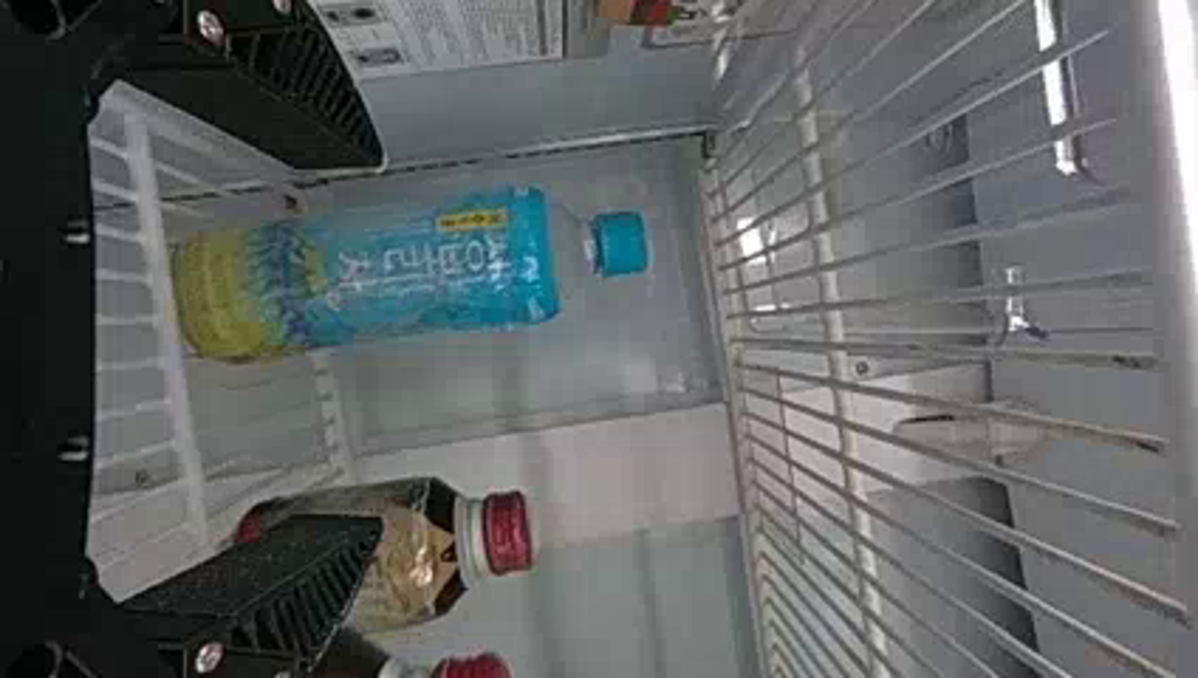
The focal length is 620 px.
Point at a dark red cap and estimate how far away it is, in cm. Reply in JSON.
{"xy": [504, 509], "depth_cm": 28.5}
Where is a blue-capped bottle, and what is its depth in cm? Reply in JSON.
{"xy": [337, 278], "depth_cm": 25.9}
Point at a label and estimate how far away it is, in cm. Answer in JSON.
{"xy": [396, 35], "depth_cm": 24.3}
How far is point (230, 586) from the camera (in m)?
0.123
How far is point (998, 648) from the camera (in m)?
0.474
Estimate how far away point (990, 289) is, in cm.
15.9
